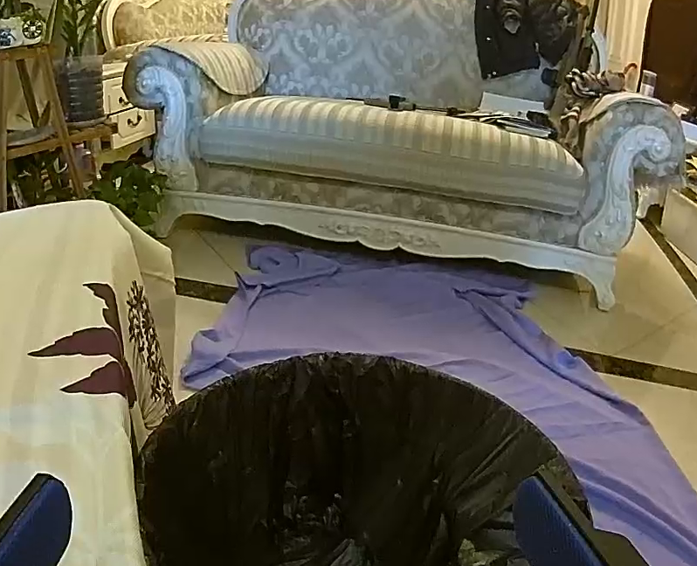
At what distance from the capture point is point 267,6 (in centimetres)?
216.8

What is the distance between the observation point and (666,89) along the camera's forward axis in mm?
3001

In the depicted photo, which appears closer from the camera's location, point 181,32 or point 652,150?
point 652,150

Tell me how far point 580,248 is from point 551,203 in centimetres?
18.7

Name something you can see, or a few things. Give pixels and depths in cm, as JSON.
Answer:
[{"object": "purple cloth", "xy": [381, 325], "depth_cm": 147.2}, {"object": "black-lined trash bin", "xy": [346, 526], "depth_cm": 40.1}, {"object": "grey sofa", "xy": [398, 150], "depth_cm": 162.1}]

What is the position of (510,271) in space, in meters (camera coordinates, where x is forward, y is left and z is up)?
(1.820, -0.564, 0.047)

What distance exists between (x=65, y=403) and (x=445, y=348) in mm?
1241

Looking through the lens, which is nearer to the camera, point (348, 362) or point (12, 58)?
point (348, 362)

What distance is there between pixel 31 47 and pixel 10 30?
8.8 centimetres

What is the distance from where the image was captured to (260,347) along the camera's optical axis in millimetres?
1345

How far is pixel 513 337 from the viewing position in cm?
147.3

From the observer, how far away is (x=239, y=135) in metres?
1.695

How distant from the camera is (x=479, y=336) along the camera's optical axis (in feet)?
4.794

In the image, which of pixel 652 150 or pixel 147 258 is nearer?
pixel 147 258

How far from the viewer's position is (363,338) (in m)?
1.408

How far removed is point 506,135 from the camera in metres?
1.591

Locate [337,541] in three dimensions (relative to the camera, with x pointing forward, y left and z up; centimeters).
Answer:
(39.1, 0.6, -20.3)

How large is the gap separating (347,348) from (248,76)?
126.4 cm
